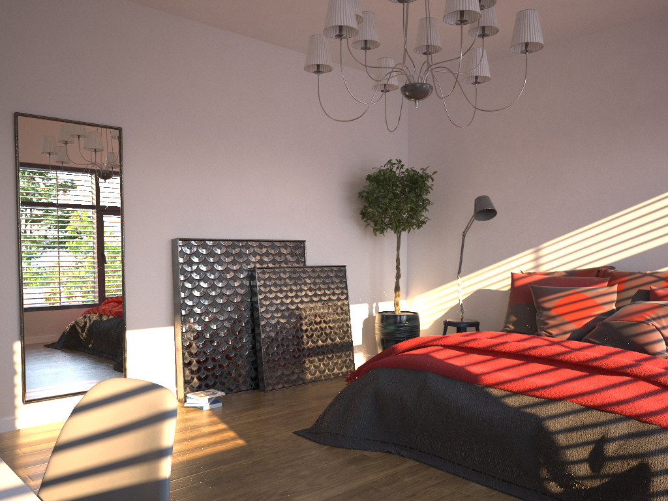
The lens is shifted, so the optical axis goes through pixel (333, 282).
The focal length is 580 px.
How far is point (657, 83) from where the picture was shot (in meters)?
4.36

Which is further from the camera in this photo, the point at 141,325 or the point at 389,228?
the point at 389,228

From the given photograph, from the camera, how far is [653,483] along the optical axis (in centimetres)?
221

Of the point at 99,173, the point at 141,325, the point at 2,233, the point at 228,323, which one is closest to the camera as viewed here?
the point at 2,233

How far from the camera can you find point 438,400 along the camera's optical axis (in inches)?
121

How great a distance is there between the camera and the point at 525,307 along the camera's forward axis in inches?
175

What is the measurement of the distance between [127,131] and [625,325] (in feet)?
11.8

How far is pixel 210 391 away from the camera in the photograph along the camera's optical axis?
4328 millimetres

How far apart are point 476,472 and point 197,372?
7.69 ft

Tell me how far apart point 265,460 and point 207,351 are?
152cm

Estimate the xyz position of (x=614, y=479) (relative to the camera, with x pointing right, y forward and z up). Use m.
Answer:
(1.16, 2.38, -0.81)

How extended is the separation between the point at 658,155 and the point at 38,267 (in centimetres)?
451

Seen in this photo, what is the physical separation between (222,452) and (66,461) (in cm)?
214

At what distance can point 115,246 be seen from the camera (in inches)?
161

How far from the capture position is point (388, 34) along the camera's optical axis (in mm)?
4716

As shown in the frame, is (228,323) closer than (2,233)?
No

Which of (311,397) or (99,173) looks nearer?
(99,173)

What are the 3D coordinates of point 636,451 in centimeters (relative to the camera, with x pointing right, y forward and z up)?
(122, 233, -68)

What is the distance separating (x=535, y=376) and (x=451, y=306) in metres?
2.92

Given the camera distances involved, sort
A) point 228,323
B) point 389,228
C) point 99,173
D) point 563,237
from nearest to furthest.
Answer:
point 99,173 → point 228,323 → point 563,237 → point 389,228

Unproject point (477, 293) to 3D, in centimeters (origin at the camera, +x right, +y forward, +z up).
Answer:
(139, 560, -11)

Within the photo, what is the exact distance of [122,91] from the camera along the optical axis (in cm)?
409

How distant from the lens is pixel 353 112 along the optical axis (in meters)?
5.62
